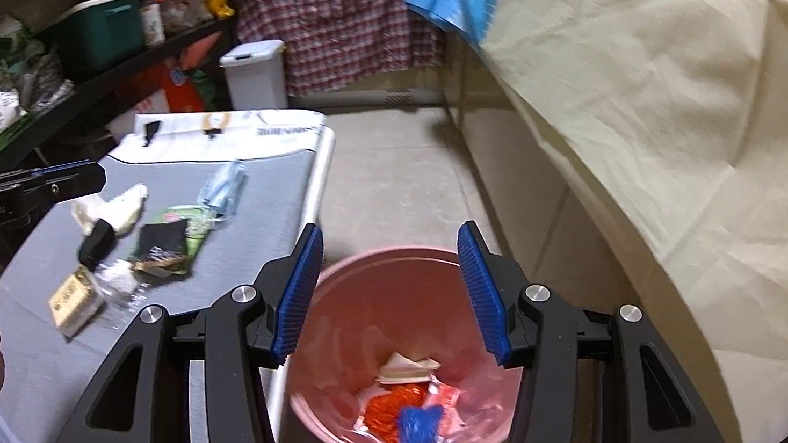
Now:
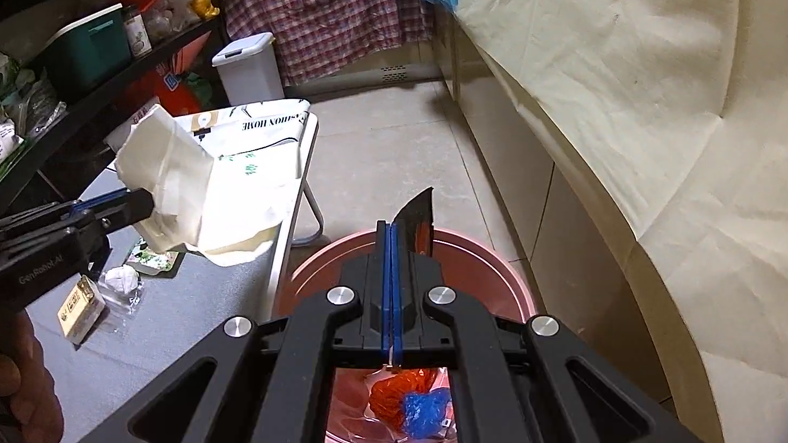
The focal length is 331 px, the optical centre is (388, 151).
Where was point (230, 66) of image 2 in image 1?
[239, 69]
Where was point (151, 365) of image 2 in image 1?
hidden
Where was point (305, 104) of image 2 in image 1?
[321, 117]
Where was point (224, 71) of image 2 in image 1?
[231, 73]
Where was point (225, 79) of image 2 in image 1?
[231, 81]
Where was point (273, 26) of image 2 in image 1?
[284, 34]
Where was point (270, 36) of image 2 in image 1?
[281, 44]
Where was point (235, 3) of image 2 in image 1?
[249, 6]
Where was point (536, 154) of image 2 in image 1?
[545, 188]
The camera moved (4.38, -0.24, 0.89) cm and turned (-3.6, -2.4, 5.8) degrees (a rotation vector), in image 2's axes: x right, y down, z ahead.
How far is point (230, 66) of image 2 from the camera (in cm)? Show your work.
In image 1: (239, 69)
Lens distortion: too large to triangulate
Estimated depth ≈ 100.4 cm
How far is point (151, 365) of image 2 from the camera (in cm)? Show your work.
In image 1: hidden, so can't triangulate
Estimated depth ≈ 19.1 cm
